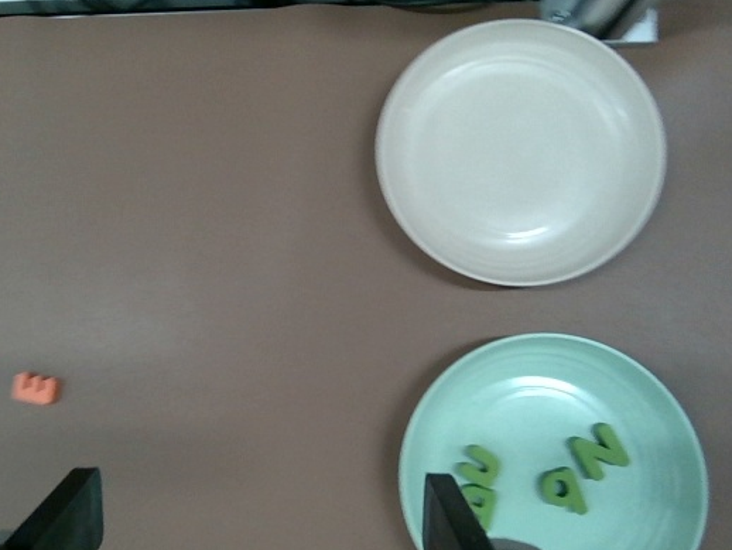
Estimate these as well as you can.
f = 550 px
**Quick check: width of the empty cream plate at (522, 153)? A rough figure will do.**
20 cm

**Tell me the distance from the viewpoint to the pale green plate at (547, 388). A rough figure will do.**
39 cm

**Measure how far the empty cream plate at (522, 153) and the orange letter at (37, 388) are from each other. A rough figure will do.**
41 cm

